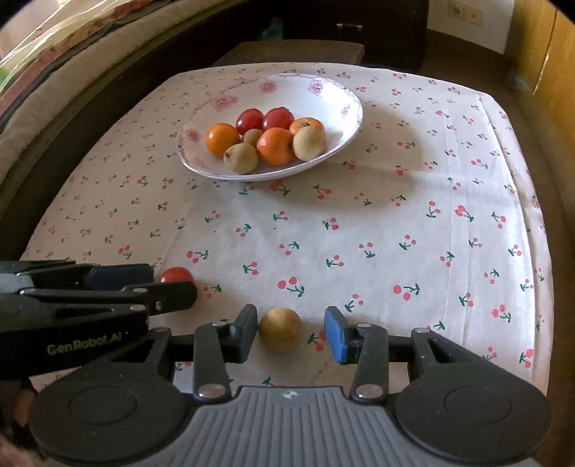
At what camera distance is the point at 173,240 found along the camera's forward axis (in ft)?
0.72

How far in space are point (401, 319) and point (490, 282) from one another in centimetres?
8.2

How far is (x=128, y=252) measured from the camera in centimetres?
22.0

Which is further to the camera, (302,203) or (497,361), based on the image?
(302,203)

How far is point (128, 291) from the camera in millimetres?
120

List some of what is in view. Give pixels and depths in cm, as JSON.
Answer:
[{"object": "brown fruit", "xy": [279, 329], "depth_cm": 13.5}]

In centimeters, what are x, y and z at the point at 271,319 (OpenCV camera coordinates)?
(-0.9, 3.7, 13.9)

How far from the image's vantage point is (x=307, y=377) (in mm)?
157

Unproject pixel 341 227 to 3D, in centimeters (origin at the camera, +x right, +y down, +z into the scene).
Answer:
(4.0, -1.7, 20.4)

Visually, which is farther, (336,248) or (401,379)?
(336,248)

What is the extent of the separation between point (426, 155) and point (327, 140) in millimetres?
100

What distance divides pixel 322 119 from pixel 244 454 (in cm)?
28.7

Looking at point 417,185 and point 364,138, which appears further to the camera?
point 364,138

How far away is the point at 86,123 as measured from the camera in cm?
32.1

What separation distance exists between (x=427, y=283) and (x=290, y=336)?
0.11 m

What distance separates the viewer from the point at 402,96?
28.3cm

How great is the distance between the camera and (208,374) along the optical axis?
64 mm

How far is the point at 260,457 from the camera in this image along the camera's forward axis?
0.123 feet
